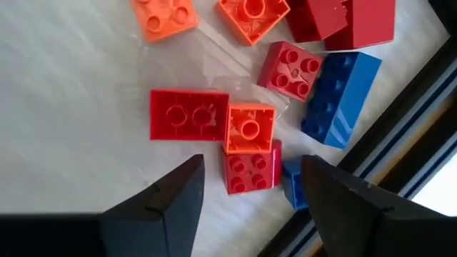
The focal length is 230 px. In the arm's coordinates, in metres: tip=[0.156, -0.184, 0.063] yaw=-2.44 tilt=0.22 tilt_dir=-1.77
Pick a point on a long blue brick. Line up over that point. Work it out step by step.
Long blue brick: pixel (340, 96)
Spot straight below the gripper: (232, 140)
Gap right in the image ≈ 0.070 m
Gap up in the image ≈ 0.029 m
Image right, in the arm's axes = (cos(yaw), sin(yaw)) = (cos(-2.44), sin(-2.44)) = (-0.764, -0.645)
Image up, in the arm's axes = (-sin(yaw), cos(yaw)) = (0.645, -0.764)
Move = gap right × image right + gap up × image up = 0.070 × (-0.764, -0.645) + 0.029 × (0.645, -0.764) = (-0.035, -0.067) m
New position = tip + move = (0.156, -0.184) + (-0.035, -0.067) = (0.121, -0.251) m
Distance to move = √((-0.035)² + (-0.067)²) = 0.076 m
Lined up already (within 0.02 m)? 0.076 ≥ 0.02, so no
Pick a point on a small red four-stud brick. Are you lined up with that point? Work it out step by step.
Small red four-stud brick: pixel (251, 168)
Spot straight below the gripper: (232, 140)
Gap right in the image ≈ 0.015 m
Gap up in the image ≈ -0.023 m
Image right, in the arm's axes = (cos(yaw), sin(yaw)) = (cos(-2.44), sin(-2.44)) = (-0.764, -0.645)
Image up, in the arm's axes = (-sin(yaw), cos(yaw)) = (0.645, -0.764)
Move = gap right × image right + gap up × image up = 0.015 × (-0.764, -0.645) + (-0.023) × (0.645, -0.764) = (-0.026, 0.008) m
New position = tip + move = (0.156, -0.184) + (-0.026, 0.008) = (0.130, -0.176) m
Distance to move = √((-0.026)² + 0.008²) = 0.027 m
Lined up (within 0.02 m)? 0.027 ≥ 0.02, so no
